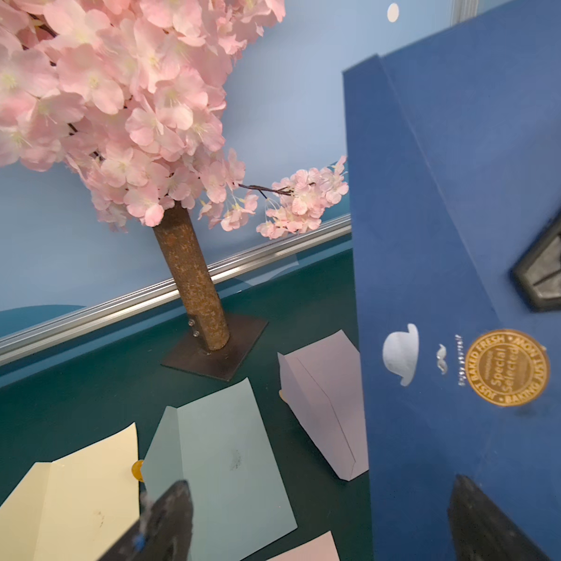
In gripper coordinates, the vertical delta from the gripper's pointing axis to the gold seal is 29 millimetres up.
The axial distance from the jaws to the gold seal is 16 millimetres.
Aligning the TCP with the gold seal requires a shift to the right.
